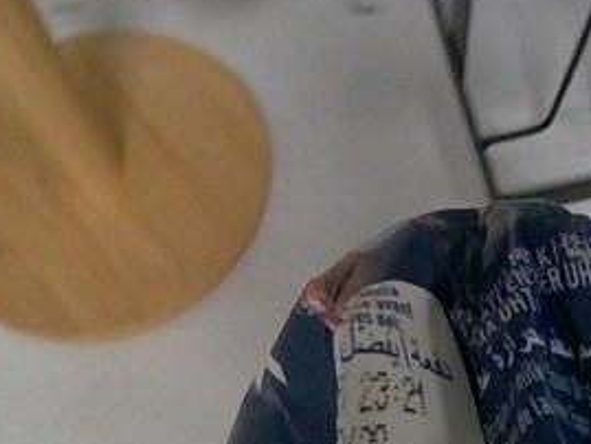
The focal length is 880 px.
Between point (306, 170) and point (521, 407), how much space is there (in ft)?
0.882

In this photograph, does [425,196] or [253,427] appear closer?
[253,427]

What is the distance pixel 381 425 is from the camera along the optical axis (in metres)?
0.069

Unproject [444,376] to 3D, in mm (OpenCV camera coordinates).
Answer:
(12, 13, 71)

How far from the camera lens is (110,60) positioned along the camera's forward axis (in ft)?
1.137

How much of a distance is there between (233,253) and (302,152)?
5.2cm

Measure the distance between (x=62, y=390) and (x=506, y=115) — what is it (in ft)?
0.622

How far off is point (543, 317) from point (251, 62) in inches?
11.72

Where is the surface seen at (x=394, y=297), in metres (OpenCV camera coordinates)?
(0.009, 0.007, 0.077)

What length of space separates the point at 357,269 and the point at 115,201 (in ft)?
0.769

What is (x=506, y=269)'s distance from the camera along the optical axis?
74mm

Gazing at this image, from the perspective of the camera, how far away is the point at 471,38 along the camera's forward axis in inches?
13.70

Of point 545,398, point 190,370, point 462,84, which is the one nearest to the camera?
point 545,398

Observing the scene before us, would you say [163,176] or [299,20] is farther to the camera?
[299,20]

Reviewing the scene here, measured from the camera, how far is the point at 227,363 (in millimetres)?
302

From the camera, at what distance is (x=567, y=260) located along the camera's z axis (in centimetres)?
7.3

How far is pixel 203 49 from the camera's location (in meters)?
0.361

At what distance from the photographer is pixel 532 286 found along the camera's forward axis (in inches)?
2.81

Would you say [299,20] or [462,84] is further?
[299,20]

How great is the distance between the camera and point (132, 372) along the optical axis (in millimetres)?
304

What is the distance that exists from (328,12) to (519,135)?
0.097m

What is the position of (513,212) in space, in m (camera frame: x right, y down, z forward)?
(0.020, -0.001, 0.080)

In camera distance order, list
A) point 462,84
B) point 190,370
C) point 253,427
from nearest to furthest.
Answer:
point 253,427 → point 190,370 → point 462,84
